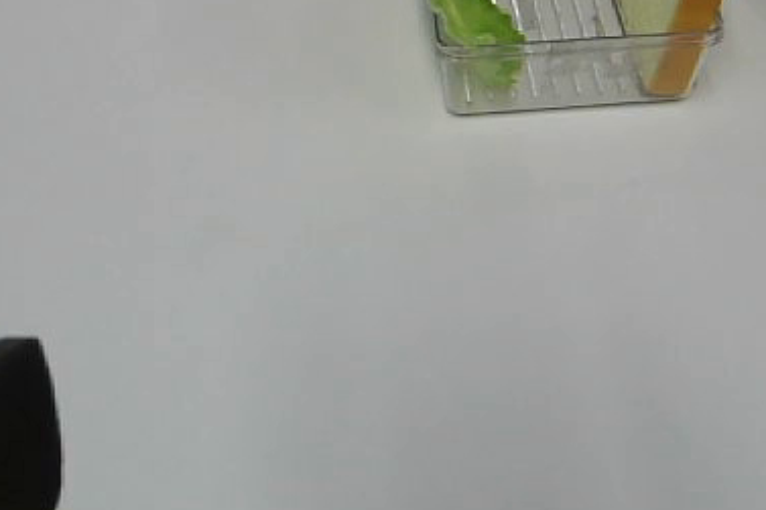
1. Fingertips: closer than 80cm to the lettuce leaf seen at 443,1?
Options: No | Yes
Yes
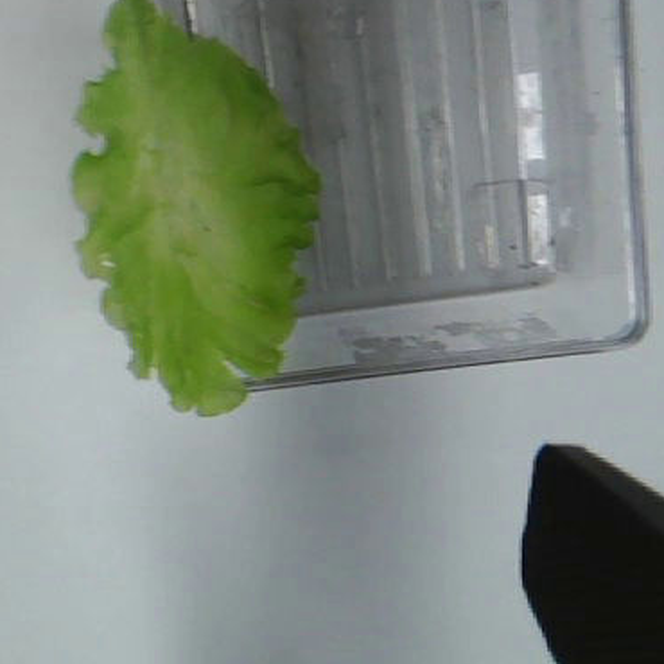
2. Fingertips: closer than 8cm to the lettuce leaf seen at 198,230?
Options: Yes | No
No
